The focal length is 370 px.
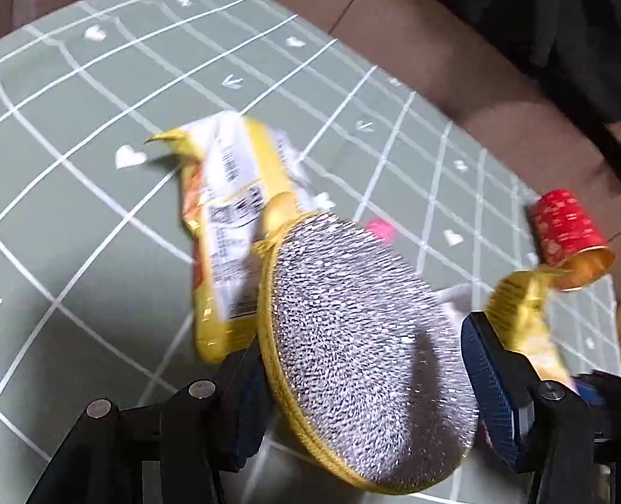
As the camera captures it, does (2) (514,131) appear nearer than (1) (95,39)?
No

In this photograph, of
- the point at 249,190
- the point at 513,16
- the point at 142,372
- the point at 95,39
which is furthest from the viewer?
the point at 513,16

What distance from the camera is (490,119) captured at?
1.097 feet

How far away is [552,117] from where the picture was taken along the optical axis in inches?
12.02

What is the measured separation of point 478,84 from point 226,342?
1.101ft

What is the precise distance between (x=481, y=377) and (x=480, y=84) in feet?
1.067

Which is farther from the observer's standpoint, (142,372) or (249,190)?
(249,190)

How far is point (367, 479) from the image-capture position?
0.280 feet

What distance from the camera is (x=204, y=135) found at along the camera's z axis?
0.150 metres

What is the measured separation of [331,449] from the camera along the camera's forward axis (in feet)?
0.282

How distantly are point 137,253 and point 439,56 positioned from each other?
321 millimetres

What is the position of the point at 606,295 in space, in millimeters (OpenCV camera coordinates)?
(351, 62, 338)

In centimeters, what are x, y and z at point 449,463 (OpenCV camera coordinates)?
(4.2, 7.1, 10.0)

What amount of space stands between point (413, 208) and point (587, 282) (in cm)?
21.1

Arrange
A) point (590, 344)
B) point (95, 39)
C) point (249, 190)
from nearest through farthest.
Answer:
point (249, 190) → point (95, 39) → point (590, 344)

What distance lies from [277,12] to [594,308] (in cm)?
45.1

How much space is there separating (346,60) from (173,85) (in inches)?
7.08

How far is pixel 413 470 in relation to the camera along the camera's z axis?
0.093 metres

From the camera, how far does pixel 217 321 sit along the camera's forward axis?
0.430 ft

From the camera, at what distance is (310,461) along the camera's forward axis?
127 millimetres

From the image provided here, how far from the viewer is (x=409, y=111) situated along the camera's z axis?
1.031ft

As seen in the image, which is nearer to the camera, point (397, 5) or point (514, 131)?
point (397, 5)

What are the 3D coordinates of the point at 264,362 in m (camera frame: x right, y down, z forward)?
(-0.013, 0.030, 0.096)
